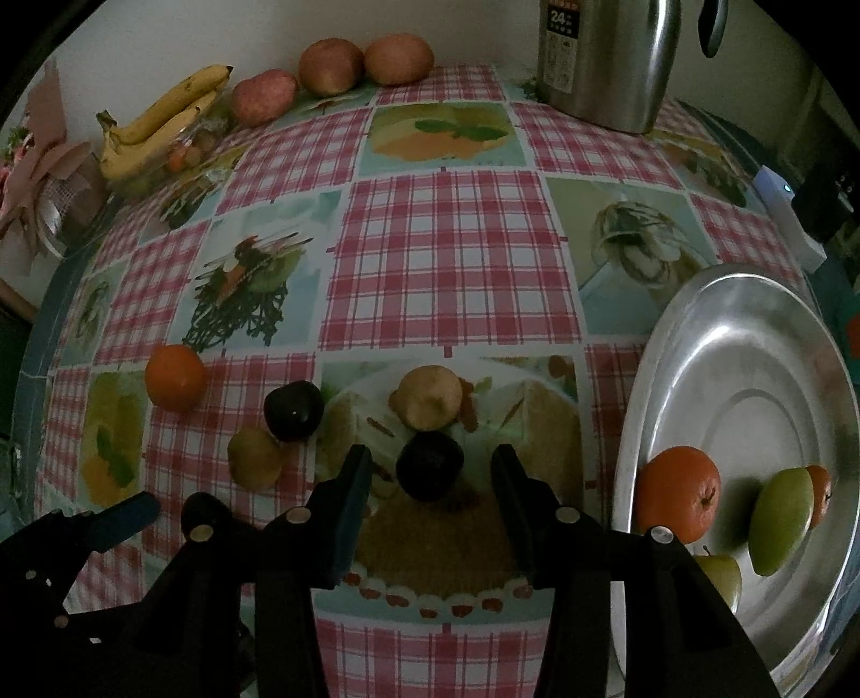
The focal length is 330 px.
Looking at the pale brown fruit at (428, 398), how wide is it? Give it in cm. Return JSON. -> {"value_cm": 2.5}
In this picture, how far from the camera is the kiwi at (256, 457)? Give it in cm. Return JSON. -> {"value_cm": 11.8}
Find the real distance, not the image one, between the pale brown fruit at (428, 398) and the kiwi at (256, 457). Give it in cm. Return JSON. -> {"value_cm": 7.5}
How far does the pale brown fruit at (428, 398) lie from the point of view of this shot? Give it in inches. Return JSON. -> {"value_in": 4.7}
